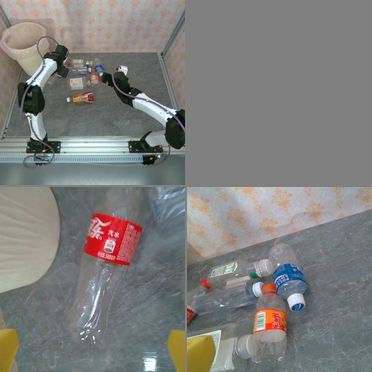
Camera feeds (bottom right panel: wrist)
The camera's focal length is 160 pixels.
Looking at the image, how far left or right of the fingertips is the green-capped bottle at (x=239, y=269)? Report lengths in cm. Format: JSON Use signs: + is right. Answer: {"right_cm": -13.5}
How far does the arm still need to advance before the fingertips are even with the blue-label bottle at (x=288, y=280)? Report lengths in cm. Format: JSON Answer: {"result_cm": 20.8}
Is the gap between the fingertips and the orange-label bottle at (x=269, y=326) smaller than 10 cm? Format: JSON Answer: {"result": false}
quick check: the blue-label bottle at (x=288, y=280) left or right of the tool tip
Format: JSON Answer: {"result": "left"}
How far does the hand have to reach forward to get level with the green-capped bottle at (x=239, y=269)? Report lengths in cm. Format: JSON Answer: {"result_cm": 29.7}
